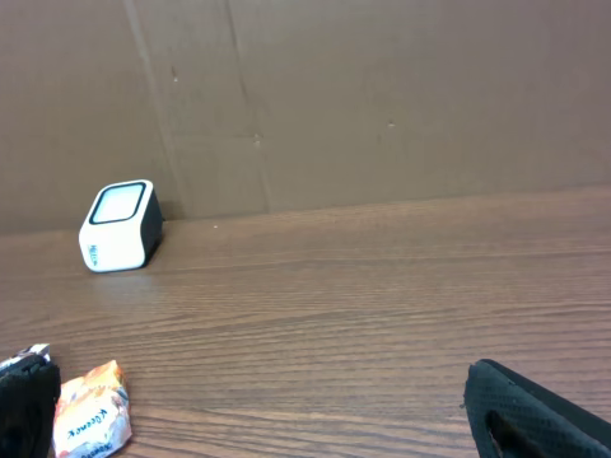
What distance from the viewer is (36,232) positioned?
0.739m

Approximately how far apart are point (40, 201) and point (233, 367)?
1.944 ft

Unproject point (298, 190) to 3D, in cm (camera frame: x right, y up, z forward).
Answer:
(-1.2, 6.0, 63.5)

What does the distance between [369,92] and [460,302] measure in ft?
0.996

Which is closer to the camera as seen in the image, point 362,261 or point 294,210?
point 362,261

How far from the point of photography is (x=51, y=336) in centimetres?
43.1

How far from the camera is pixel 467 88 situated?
1.778ft

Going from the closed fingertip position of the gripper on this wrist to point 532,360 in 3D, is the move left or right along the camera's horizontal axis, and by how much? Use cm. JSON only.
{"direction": "right", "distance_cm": 17.8}

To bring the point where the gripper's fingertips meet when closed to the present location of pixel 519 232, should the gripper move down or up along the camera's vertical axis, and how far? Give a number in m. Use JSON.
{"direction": "up", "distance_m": 0.031}

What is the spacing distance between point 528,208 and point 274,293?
34.4 centimetres

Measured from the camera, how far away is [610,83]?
0.521m

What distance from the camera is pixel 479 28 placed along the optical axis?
509 millimetres

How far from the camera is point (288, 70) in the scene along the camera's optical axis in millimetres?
558

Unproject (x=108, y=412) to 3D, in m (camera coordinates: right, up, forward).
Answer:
(-0.144, -0.135, 0.289)

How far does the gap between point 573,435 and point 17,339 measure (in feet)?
1.723

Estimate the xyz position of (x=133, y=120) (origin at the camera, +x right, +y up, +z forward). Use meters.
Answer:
(-0.269, 0.170, 0.621)

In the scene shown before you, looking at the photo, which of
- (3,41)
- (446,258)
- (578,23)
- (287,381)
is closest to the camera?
(287,381)

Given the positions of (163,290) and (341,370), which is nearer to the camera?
(341,370)

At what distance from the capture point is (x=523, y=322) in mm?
363

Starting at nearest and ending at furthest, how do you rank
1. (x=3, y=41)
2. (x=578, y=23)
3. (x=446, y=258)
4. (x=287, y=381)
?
(x=287, y=381)
(x=446, y=258)
(x=578, y=23)
(x=3, y=41)

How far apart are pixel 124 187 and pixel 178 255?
0.136 meters

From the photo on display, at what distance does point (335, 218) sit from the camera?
0.601m

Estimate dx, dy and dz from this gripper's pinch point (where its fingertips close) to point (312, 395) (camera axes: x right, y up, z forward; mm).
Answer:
(13, -94, 226)

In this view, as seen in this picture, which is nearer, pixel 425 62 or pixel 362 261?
pixel 362 261

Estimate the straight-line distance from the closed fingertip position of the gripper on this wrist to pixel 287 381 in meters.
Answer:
0.257

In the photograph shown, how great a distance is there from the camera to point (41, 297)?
0.513 meters

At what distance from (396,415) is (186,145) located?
490 millimetres
